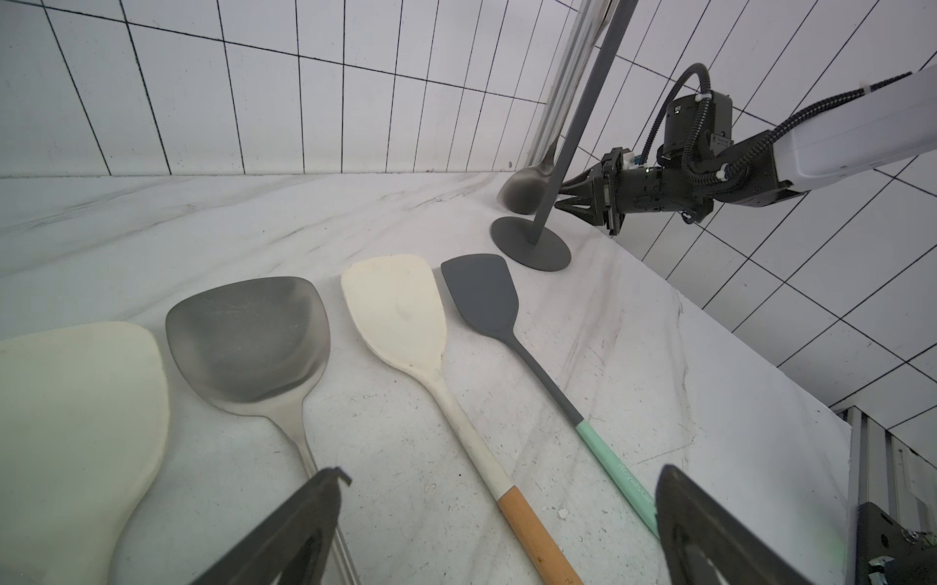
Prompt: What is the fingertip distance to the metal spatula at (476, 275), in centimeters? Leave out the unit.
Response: 29.1

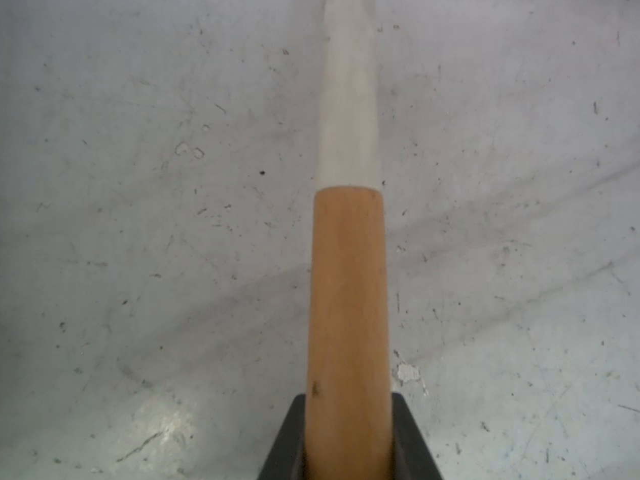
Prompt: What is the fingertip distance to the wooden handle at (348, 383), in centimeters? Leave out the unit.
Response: 2.5

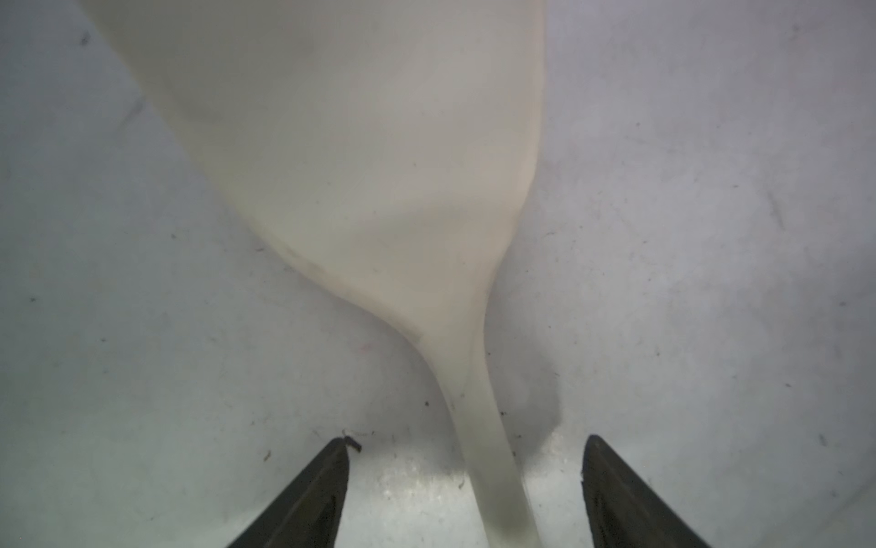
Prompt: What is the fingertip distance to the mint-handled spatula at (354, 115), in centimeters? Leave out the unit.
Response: 10.0

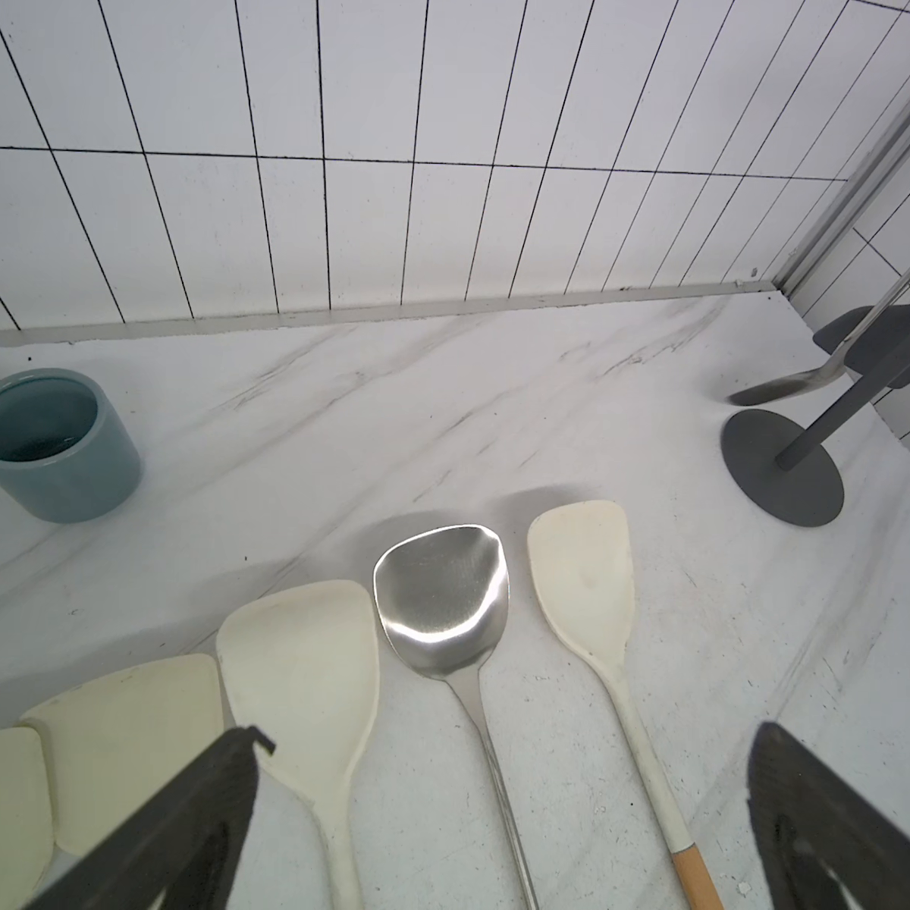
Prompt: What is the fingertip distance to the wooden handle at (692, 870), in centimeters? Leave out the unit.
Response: 32.6

